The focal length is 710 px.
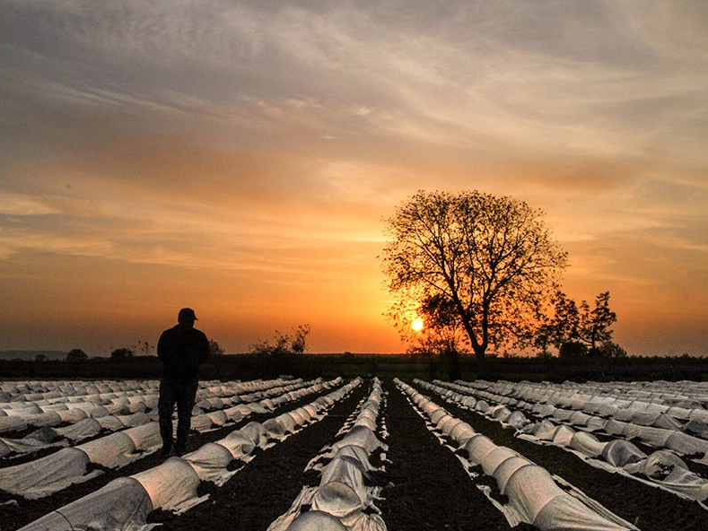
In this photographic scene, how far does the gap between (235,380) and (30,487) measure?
31.0 m

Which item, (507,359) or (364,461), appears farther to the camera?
(507,359)

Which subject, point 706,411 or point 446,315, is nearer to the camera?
point 706,411

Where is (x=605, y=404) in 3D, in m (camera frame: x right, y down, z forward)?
(6.44, 3.58, 18.28)

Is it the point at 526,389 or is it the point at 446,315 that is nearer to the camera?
the point at 526,389

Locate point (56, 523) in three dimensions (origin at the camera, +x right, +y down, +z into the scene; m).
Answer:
(-2.39, 2.08, 5.71)

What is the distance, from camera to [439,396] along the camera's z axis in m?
29.9

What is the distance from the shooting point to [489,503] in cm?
780

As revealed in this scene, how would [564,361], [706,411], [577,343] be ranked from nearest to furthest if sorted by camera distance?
[706,411]
[564,361]
[577,343]

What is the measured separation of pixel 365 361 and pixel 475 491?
192 ft

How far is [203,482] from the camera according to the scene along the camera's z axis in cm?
858

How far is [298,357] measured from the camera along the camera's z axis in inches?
1777

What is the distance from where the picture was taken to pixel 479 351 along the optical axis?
48.2 m

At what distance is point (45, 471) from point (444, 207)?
42076 millimetres

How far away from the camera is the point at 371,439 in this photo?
11501 millimetres

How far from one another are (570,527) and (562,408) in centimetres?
1609

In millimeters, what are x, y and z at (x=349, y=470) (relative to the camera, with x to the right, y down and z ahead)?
(-51, 2333, 8087)

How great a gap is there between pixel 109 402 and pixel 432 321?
1283 inches

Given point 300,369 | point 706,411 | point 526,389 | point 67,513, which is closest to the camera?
point 67,513

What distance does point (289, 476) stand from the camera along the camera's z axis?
9421 mm

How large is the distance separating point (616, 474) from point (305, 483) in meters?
4.22

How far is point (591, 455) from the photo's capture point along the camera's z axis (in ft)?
36.7

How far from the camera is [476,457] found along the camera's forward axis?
10.2m
